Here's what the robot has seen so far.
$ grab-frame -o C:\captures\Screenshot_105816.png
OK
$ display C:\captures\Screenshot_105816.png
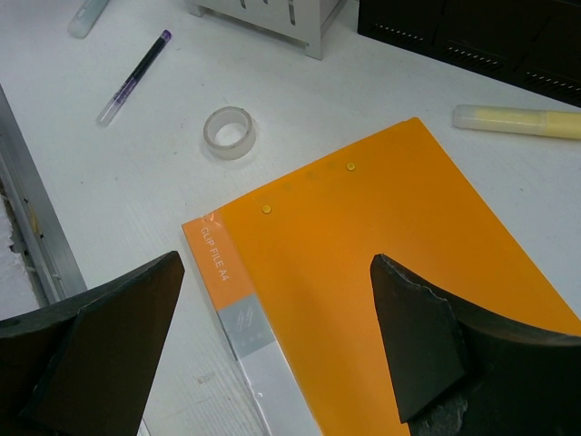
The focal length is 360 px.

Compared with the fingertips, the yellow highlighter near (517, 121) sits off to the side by two hundred thirteen millimetres right.
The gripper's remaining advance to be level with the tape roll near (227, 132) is two hundred twenty-three millimetres.
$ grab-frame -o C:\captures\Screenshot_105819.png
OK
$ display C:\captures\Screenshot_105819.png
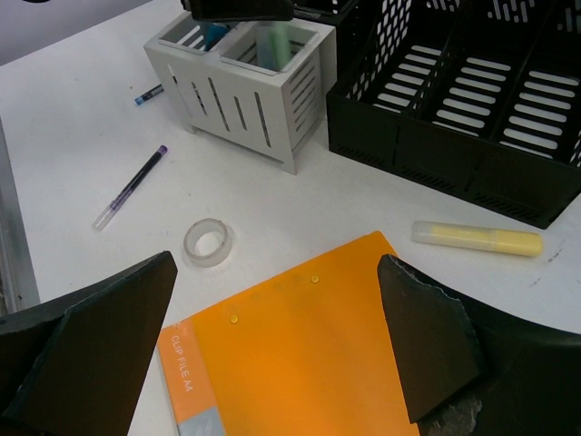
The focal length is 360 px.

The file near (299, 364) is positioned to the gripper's right.
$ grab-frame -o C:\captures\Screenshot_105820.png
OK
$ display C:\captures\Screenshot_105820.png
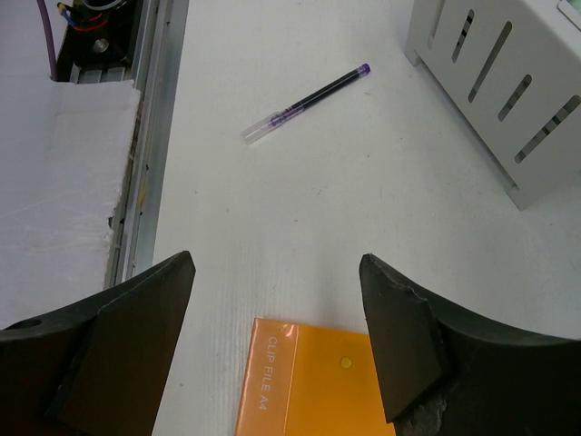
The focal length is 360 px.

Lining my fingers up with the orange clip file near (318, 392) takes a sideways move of twenty-seven millimetres right.
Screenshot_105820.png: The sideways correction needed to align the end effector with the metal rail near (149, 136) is one hundred forty-eight millimetres left.
